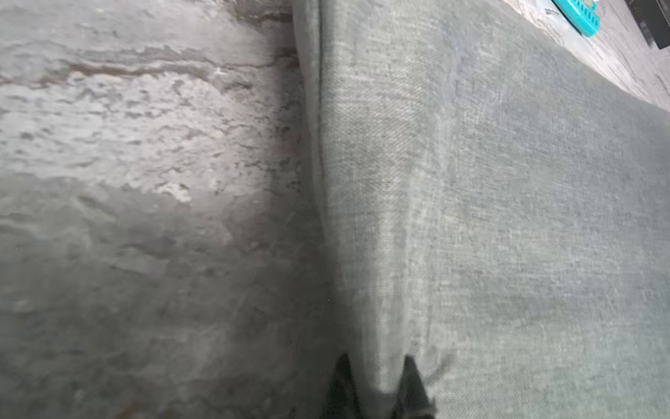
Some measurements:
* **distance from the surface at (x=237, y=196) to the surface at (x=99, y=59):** 4.9 cm
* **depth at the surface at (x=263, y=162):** 12.1 cm
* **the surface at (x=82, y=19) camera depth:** 10.6 cm
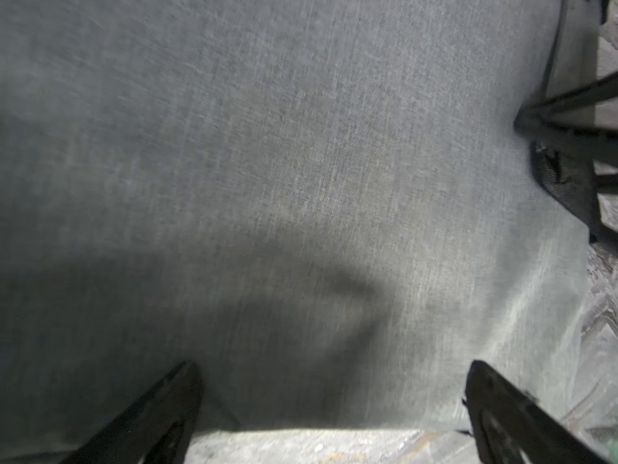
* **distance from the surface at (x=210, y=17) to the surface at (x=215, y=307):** 10.2 cm
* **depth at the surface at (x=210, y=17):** 10.5 cm
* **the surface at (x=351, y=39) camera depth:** 11.4 cm
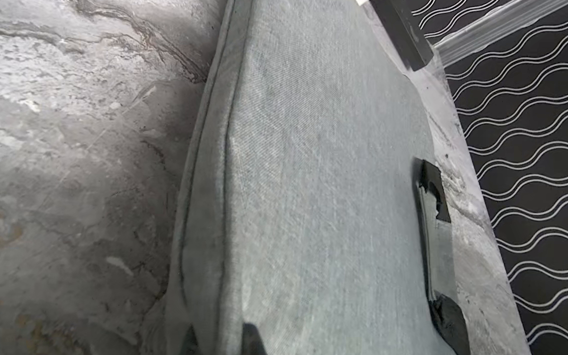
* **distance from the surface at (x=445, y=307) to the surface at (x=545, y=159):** 49.4 cm
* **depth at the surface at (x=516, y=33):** 73.0 cm
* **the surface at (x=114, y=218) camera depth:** 15.1 cm
